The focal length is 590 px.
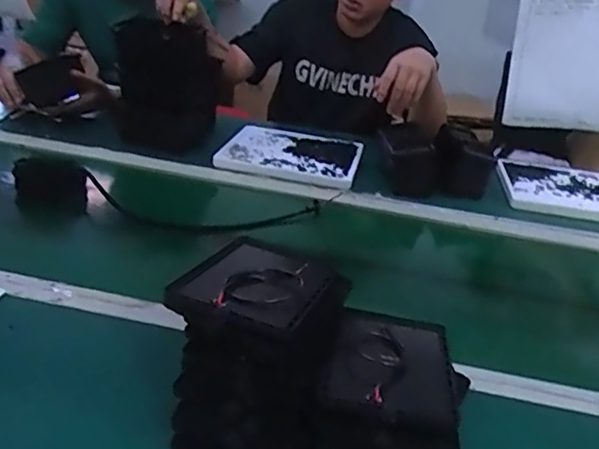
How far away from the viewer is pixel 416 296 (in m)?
1.737

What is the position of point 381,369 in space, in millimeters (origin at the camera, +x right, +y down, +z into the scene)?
(78, 138, 554)

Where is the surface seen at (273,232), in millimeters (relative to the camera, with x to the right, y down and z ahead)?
(-47, 15, 1079)

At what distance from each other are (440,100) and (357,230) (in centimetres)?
37.8

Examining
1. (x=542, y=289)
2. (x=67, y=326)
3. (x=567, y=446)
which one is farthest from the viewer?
(x=542, y=289)

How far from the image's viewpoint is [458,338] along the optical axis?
1762mm

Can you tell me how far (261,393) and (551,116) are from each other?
0.384 metres

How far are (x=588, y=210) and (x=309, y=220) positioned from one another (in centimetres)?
57.7

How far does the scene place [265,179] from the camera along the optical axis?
1.170 metres

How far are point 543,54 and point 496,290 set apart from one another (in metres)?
1.326

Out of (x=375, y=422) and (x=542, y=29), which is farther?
(x=542, y=29)

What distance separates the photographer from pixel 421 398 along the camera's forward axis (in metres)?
0.501

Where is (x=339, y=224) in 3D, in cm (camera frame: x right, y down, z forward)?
(7.7, 0.1, 111.8)

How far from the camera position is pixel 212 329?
0.502 metres

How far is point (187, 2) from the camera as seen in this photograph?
127.5cm

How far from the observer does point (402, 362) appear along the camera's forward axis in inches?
21.47

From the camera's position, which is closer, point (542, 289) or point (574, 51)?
point (574, 51)

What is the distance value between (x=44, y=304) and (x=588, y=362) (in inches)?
50.11

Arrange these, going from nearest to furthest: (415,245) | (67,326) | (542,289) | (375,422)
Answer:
1. (375,422)
2. (67,326)
3. (415,245)
4. (542,289)

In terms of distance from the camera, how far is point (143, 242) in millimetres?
1106

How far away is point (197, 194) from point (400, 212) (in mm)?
533

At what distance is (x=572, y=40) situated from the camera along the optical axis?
535 millimetres

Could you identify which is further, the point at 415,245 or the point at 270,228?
the point at 415,245
